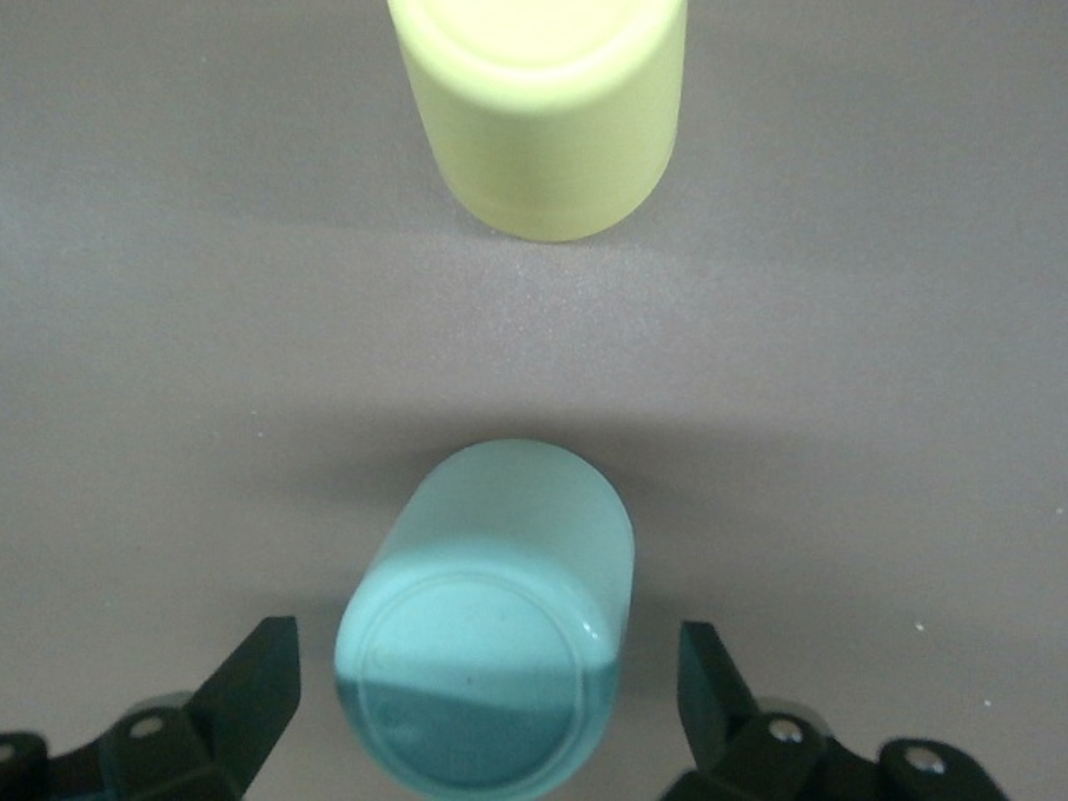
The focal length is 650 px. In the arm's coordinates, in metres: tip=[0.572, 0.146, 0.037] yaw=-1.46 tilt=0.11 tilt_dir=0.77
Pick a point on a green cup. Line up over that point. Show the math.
Green cup: pixel (488, 608)
Spot straight below the gripper: (495, 638)
Gap right in the image: about 0.004 m
Gap up in the image: about 0.023 m
Image right, in the arm's axes = (cos(yaw), sin(yaw)) = (cos(-1.46), sin(-1.46)) = (0.111, -0.994)
Image up, in the arm's axes = (-sin(yaw), cos(yaw)) = (0.994, 0.111)
Move = gap right * image right + gap up * image up = 0.004 * (0.111, -0.994) + 0.023 * (0.994, 0.111) = (0.023, -0.001) m
Target = tip + move = (0.572, 0.146) + (0.023, -0.001) = (0.595, 0.145) m
Length of the move = sqrt(0.023^2 + (-0.001)^2) = 0.023 m
Lined up before the move (within 0.02 m)? 0.023 >= 0.02, so no
